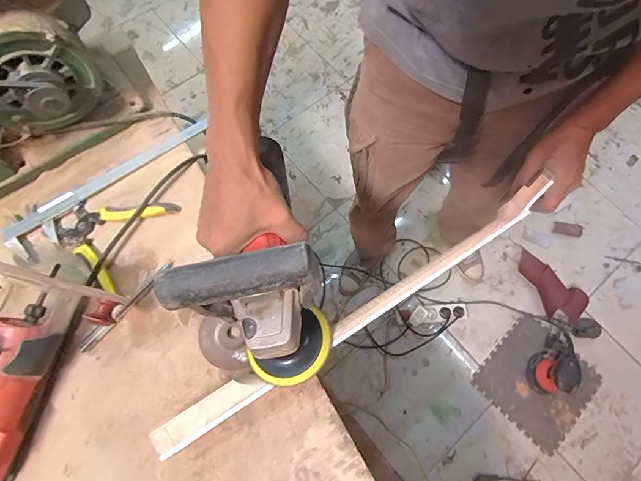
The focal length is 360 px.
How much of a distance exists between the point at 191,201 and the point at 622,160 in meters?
1.609

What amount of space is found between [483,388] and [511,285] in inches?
13.55

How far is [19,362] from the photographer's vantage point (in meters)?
0.416

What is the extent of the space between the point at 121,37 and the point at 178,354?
1.530 meters

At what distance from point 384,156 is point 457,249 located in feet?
0.813

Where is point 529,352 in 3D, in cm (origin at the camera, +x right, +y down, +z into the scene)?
(66.3, 35.4, 109.6)

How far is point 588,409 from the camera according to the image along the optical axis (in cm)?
105.2

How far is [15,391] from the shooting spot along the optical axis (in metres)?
0.420

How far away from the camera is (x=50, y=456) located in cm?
44.6

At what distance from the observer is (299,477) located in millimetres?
425

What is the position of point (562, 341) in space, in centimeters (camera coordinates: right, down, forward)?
(74.9, 31.1, 106.5)

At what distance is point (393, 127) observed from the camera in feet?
1.826

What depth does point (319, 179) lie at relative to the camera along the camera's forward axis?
1336mm

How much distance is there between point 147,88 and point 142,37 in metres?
1.180

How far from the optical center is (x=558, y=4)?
27.0 cm

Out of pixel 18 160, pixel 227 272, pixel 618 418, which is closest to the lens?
pixel 227 272

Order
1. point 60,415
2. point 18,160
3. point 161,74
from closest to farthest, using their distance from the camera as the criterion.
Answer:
point 60,415 → point 18,160 → point 161,74

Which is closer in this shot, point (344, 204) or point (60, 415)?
point (60, 415)

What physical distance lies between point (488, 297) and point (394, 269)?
1.061ft

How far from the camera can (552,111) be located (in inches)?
18.21

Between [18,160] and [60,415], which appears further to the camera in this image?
[18,160]

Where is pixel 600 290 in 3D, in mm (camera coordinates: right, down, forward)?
(943, 170, 1151)

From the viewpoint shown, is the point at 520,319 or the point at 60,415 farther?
the point at 520,319
